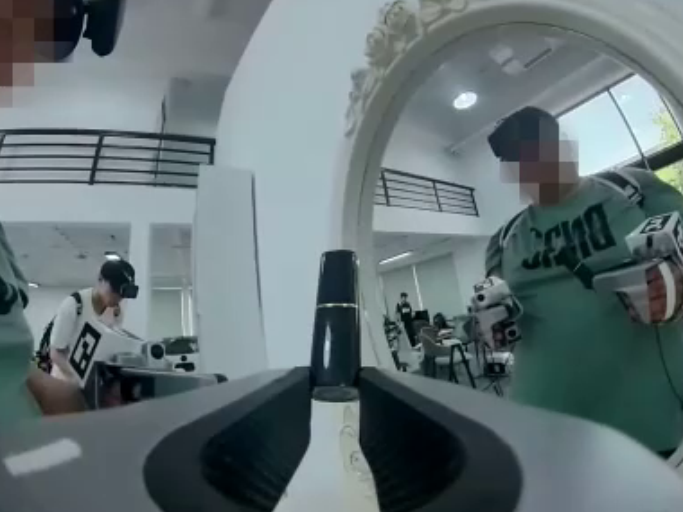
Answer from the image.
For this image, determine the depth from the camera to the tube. about 11.9 centimetres
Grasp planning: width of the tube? about 2.0 centimetres
